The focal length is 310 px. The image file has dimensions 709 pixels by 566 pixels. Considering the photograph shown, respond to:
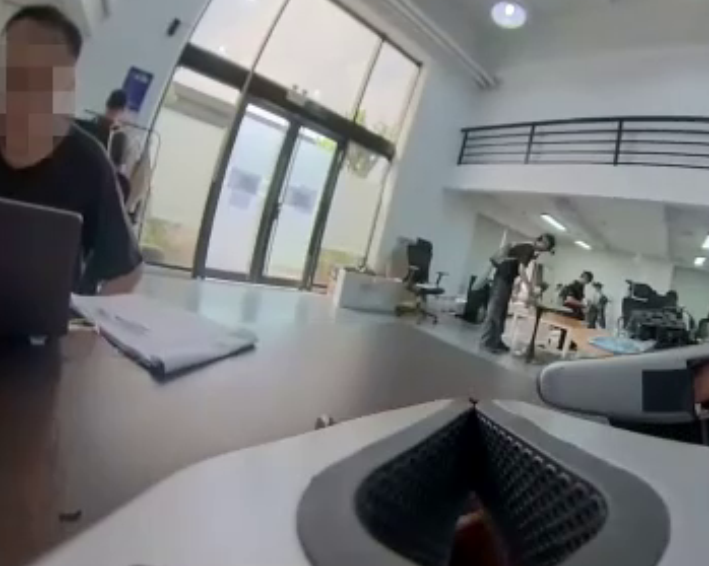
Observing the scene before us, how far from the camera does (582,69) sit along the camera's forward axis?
3073 millimetres

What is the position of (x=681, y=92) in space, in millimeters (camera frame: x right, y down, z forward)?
(3874, -2450, 1914)

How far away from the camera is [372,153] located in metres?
4.514

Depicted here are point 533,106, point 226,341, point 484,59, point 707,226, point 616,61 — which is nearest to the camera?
point 226,341

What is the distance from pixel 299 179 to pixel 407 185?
1.594 metres

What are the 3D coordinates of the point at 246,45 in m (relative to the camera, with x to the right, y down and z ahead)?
(-1.491, -2.722, 3.224)

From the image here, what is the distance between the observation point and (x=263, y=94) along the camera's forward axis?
3.559 m

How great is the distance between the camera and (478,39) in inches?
166.18

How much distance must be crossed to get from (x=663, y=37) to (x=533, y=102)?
229.8cm

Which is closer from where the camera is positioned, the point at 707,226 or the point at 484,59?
the point at 707,226

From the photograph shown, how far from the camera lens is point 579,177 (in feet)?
10.221

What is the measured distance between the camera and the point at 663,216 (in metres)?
2.573

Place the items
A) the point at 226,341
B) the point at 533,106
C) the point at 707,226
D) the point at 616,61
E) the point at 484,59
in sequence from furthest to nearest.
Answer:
the point at 484,59, the point at 533,106, the point at 616,61, the point at 707,226, the point at 226,341

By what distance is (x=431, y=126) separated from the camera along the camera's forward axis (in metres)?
4.527

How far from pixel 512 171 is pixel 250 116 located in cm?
373.3

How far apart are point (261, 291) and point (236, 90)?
2414 millimetres

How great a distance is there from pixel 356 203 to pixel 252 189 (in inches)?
57.97

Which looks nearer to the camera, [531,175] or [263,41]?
[263,41]

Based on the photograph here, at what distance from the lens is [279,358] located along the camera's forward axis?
55.7 centimetres

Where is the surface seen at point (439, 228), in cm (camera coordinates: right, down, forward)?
(142.6, -94.4, 508.3)

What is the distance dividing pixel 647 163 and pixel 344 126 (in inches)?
162.79

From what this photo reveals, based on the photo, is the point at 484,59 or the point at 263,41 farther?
the point at 484,59

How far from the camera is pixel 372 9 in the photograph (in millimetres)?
3538
